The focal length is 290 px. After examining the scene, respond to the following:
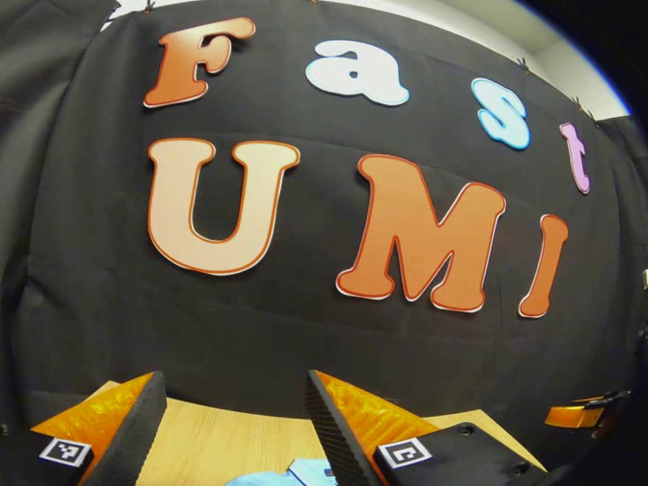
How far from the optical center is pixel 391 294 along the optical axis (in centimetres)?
57.1

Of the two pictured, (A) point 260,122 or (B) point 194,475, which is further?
(A) point 260,122

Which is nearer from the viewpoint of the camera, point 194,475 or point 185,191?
point 194,475

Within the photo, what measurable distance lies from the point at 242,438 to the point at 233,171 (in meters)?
0.648

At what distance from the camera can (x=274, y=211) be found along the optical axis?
1.811 feet

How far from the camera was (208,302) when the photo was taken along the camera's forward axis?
54.4cm

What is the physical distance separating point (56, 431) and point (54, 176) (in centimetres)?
67.7

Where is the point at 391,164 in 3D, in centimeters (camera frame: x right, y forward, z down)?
(14.5, 56.4, -18.0)

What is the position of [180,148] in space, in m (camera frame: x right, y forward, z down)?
(-0.296, 0.541, -0.242)

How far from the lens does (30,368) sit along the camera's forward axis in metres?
0.341

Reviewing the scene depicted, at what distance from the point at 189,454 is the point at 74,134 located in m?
0.860

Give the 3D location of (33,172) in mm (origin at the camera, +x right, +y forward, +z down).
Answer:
(-606, 368, -205)

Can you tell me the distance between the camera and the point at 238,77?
21.68 inches

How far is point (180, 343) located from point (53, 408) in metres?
0.446

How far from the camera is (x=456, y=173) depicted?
58.4 centimetres

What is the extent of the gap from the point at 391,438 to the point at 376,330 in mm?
520

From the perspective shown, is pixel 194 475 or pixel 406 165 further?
pixel 406 165

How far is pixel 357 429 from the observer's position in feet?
0.295

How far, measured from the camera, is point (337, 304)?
56.9 centimetres

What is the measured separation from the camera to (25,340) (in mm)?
348

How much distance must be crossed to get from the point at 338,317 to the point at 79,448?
1.797ft
